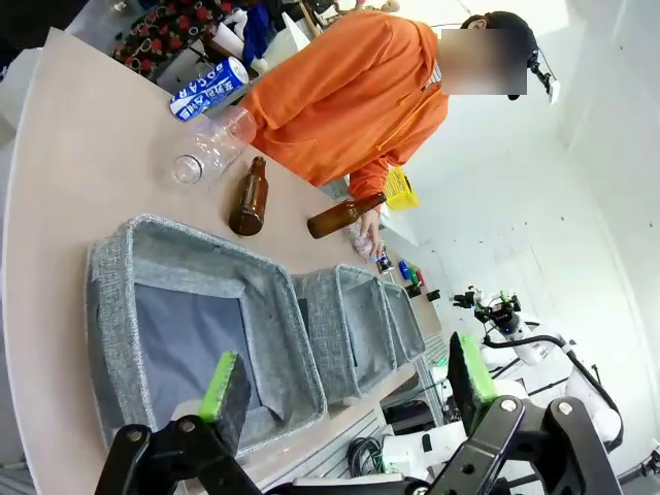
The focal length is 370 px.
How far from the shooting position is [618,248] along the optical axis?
2.678 m

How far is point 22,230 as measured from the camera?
0.257 meters

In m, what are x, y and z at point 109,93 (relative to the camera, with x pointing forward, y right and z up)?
(0.417, -0.302, 0.219)

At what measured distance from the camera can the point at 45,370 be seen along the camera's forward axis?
23.6 centimetres

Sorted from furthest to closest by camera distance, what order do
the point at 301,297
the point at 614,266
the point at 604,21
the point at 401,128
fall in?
the point at 614,266
the point at 604,21
the point at 401,128
the point at 301,297

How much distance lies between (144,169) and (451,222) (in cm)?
340.0

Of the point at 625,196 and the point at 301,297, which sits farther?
the point at 625,196

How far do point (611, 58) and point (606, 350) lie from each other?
7.995 ft

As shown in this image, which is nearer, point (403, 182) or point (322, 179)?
point (322, 179)

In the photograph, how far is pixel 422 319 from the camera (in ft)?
7.877

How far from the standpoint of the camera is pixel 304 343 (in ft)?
1.650

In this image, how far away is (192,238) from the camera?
371 millimetres

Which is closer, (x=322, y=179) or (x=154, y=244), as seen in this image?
(x=154, y=244)

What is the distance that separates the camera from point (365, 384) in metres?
0.669

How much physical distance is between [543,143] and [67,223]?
12.897 feet

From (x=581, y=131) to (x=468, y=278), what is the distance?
178.3cm

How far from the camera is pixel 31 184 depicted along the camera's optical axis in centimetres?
27.7

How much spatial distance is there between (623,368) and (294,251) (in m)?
3.341

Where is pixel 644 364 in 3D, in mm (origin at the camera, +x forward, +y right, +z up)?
(2370, 2787, -988)

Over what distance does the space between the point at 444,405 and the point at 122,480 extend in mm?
2233

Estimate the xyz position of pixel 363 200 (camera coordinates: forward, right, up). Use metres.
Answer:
(0.837, 0.075, 0.119)

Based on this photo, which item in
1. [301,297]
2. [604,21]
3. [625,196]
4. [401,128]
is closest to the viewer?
[301,297]

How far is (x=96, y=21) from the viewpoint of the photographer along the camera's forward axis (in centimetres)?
152.6
